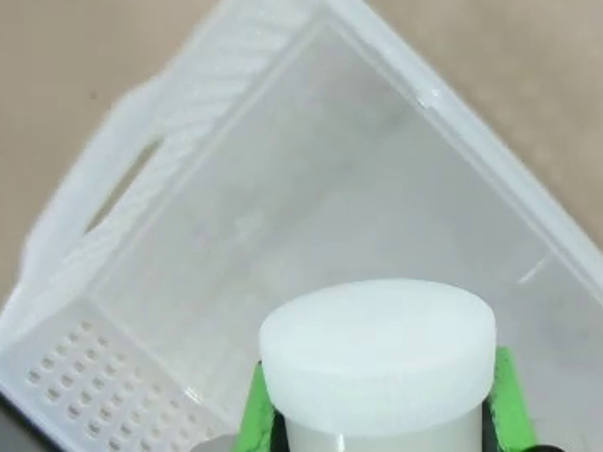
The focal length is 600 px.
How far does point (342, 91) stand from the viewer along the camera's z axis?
0.810 feet

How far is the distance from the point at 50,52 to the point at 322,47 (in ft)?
0.435

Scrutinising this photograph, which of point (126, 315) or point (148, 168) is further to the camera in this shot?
point (126, 315)

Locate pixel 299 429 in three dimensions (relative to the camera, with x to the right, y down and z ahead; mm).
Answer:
(-1, 43, 122)

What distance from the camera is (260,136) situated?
25.9 centimetres

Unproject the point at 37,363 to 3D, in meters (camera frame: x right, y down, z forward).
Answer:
(-0.122, 0.060, 0.252)

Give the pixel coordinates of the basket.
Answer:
(176, 174)

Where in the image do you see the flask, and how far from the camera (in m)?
(376, 351), 0.120 m

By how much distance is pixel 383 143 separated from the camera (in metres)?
0.250

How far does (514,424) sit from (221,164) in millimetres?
187

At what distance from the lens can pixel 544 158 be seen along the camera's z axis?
239 millimetres

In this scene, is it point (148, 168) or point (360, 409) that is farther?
point (148, 168)

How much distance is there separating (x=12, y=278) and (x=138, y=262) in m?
0.083

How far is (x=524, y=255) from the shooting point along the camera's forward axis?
25.3 centimetres

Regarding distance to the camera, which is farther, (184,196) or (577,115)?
(184,196)

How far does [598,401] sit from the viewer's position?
26.7 cm

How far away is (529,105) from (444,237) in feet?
0.224

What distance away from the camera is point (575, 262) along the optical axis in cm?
23.6

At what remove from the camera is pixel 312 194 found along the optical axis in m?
0.263
